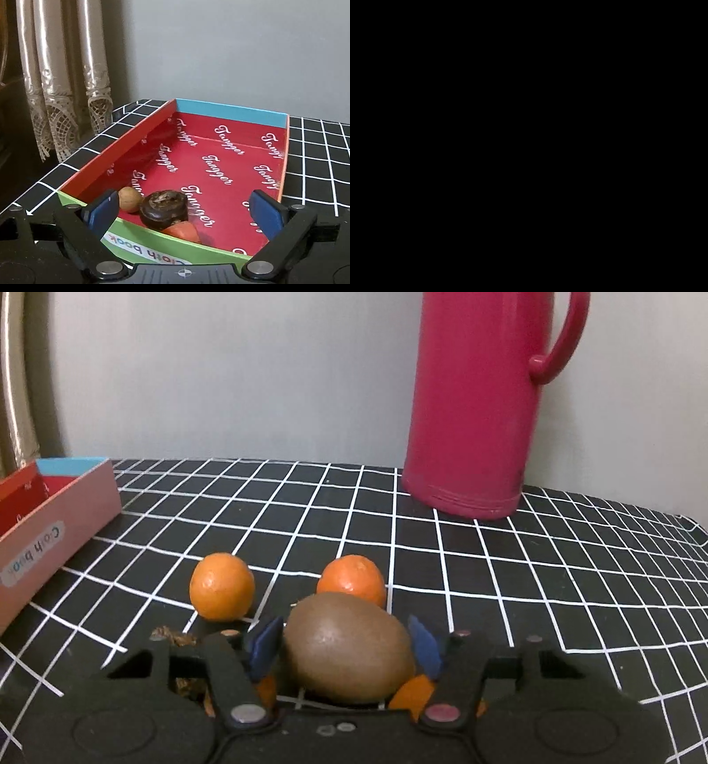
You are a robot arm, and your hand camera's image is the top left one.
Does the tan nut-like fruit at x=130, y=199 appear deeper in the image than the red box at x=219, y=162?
no
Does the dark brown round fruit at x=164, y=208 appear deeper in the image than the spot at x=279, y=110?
no
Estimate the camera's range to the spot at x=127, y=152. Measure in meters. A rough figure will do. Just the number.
0.29
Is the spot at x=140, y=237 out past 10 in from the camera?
no
